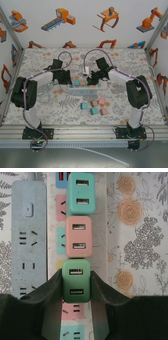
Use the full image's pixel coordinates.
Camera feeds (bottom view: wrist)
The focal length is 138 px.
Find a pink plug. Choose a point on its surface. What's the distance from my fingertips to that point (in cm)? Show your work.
Where the fingertips would meet: pixel (77, 273), depth: about 14.9 cm
Pink plug: pixel (79, 236), depth: about 13.1 cm
Forward = object depth - fingertip depth = 13.1 - 14.9 = -1.8 cm
Right of the fingertips: about 0.2 cm
Down from the fingertips: about -3.7 cm
Total distance = sqrt(forward^2 + right^2 + down^2) = sqrt((-1.8)^2 + 0.2^2 + (-3.7)^2) = 4.1 cm
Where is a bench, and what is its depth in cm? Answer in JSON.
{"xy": [148, 242], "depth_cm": 21.6}
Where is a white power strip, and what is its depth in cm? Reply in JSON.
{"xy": [100, 242], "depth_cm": 17.9}
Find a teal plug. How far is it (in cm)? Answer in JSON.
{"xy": [80, 193], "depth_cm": 13.0}
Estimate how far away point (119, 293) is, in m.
0.08
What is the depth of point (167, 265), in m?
0.22
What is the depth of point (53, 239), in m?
0.17
